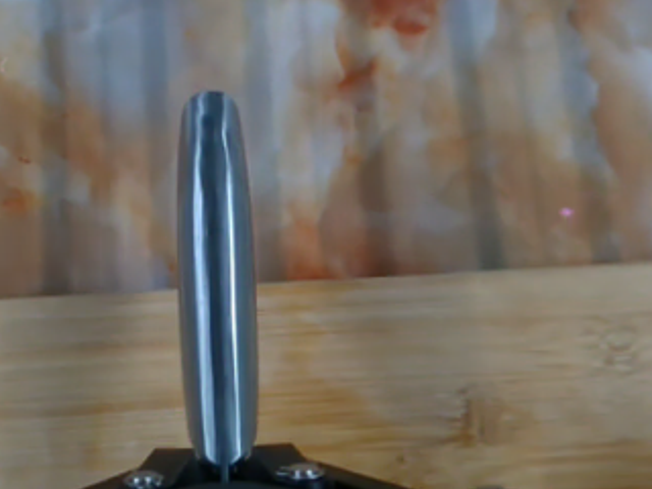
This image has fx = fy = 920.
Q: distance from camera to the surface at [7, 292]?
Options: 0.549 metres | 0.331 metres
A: 0.331 metres
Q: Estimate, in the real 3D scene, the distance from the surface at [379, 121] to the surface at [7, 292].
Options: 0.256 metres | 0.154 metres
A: 0.154 metres
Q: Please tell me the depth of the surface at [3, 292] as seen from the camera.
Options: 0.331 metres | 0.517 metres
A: 0.331 metres
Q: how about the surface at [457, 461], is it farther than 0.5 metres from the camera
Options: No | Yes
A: No
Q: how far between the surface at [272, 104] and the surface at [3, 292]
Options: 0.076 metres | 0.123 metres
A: 0.123 metres
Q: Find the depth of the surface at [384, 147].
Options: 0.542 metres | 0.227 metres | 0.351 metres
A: 0.351 metres
